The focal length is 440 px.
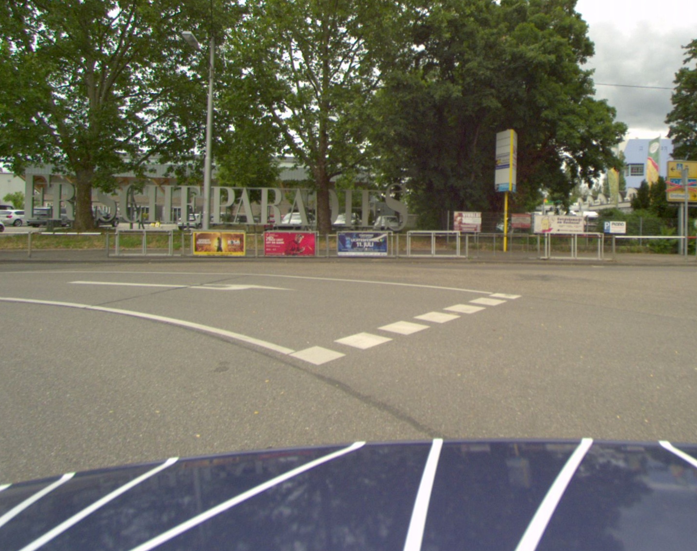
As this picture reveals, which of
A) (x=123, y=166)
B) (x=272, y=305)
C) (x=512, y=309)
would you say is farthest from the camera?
(x=123, y=166)

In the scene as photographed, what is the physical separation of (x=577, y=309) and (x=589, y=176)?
52.4 ft

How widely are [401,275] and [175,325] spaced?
648 cm

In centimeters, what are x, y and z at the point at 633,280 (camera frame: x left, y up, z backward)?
(-729, -21, -1011)

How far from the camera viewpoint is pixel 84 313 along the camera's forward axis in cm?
819

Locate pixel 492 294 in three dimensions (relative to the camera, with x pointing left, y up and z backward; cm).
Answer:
(-301, -41, -869)

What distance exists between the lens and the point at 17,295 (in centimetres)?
1013

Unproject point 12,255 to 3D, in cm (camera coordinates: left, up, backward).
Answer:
(1258, 99, -2036)

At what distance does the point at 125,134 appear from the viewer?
878 inches

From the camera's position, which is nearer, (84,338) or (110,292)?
(84,338)

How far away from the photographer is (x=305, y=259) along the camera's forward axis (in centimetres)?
1718

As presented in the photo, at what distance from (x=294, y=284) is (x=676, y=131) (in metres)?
19.4

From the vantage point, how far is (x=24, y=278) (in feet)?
42.2

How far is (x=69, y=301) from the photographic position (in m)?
9.24

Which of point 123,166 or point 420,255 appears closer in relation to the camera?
point 420,255

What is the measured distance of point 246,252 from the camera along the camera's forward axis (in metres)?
17.3

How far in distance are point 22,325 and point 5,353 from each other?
5.20 ft

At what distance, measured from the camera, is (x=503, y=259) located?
51.8 feet

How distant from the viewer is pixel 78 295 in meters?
9.92

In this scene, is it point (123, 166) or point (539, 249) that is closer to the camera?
point (539, 249)

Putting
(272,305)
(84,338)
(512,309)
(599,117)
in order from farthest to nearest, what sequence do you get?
(599,117) > (272,305) > (512,309) > (84,338)

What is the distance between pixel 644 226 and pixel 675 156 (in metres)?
4.96

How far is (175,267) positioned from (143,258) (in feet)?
7.40
